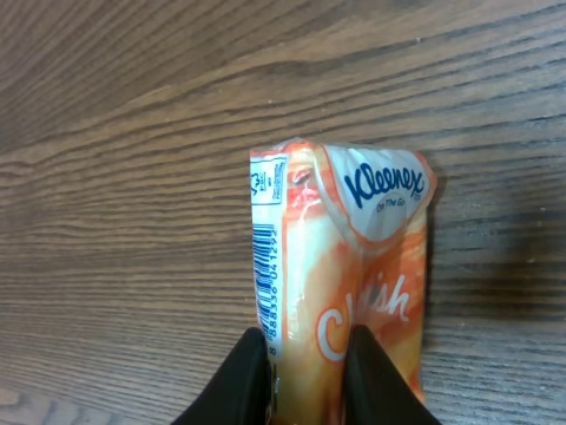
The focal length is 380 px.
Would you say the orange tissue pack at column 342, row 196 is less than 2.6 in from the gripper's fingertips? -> Yep.
